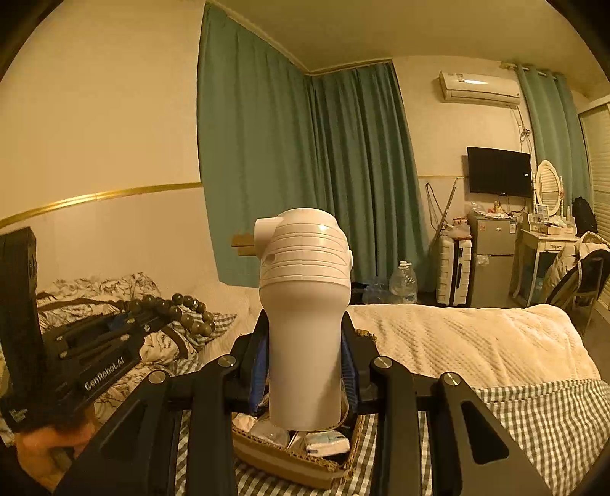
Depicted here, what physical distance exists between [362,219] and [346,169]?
550 millimetres

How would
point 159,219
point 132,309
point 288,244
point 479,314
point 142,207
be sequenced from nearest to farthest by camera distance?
point 288,244, point 132,309, point 479,314, point 142,207, point 159,219

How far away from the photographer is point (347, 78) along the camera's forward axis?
1.968 m

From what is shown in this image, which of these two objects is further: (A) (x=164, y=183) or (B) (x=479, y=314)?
(A) (x=164, y=183)

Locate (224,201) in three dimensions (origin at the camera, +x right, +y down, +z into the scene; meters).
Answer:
(-0.406, -0.275, 1.120)

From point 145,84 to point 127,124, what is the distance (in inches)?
8.32

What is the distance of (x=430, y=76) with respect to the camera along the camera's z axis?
158.5 centimetres

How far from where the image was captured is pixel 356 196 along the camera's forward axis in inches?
91.41

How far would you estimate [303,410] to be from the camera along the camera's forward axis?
0.080 meters

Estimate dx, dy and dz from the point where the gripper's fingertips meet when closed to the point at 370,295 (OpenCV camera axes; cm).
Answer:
(55.7, 30.5, 182.3)

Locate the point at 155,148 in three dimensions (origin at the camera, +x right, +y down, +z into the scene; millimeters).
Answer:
(-592, -426, 720)

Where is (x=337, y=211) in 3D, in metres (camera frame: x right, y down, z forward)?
(0.348, -0.467, 2.448)

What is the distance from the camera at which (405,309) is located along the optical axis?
635mm

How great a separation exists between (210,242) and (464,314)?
102.8 cm

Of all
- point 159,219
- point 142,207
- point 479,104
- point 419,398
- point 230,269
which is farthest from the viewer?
point 479,104

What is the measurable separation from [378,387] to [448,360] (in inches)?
19.13

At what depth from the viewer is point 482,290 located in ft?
5.176

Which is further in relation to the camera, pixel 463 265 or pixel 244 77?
pixel 463 265

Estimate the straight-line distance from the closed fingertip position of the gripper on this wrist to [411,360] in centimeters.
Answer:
45.2

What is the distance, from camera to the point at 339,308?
0.096 metres

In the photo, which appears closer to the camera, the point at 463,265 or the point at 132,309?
the point at 132,309

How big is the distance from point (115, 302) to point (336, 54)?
2.621 m

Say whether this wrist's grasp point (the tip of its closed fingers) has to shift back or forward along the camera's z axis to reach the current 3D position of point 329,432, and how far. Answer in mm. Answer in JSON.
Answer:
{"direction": "forward", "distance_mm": 122}

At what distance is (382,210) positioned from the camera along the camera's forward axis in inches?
88.34

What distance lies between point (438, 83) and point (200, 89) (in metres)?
2.159

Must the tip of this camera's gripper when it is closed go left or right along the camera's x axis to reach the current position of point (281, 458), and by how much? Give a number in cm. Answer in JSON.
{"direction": "left", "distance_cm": 3.0}

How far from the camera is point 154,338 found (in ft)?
1.309
